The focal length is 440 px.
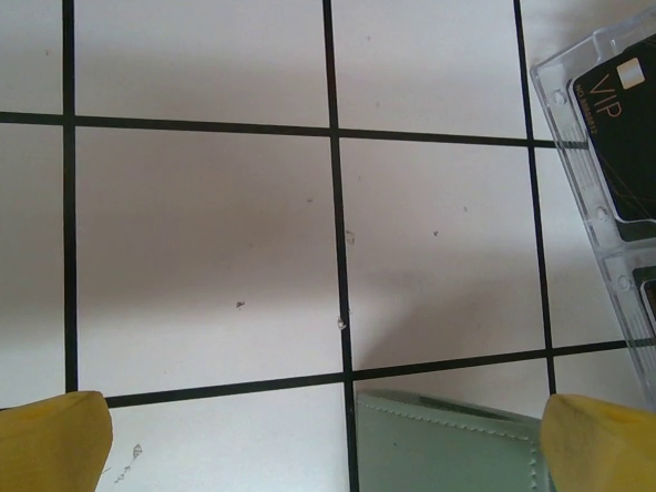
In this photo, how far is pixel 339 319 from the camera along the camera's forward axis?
17.6 cm

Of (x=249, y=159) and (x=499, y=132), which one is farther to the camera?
(x=499, y=132)

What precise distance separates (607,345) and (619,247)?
0.05 metres

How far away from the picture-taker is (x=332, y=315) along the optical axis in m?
0.17

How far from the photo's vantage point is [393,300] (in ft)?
0.60

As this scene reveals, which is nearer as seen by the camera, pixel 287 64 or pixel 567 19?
pixel 287 64

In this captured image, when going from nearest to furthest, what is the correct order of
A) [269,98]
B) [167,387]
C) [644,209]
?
[167,387] < [269,98] < [644,209]

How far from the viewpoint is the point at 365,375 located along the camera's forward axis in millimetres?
177

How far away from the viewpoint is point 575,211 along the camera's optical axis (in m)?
0.22

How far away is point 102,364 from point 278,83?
0.13 metres

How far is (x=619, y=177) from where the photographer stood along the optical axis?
21.1cm

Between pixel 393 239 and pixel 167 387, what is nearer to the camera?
pixel 167 387

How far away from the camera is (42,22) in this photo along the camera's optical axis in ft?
0.51

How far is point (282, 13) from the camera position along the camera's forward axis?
183mm

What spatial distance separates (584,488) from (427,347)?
105mm

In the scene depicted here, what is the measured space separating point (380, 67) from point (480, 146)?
0.192 feet

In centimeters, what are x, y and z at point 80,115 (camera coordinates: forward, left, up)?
(15.6, 8.9, 4.7)

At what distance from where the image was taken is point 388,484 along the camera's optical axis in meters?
0.15

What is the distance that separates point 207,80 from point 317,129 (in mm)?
47

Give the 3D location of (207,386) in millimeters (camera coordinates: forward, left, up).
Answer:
(159, 44, -51)

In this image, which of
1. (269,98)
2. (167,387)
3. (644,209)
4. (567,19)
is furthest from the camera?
(567,19)

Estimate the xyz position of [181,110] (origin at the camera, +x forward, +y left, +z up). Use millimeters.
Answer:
(167, 56, 52)

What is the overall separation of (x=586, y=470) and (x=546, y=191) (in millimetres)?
161
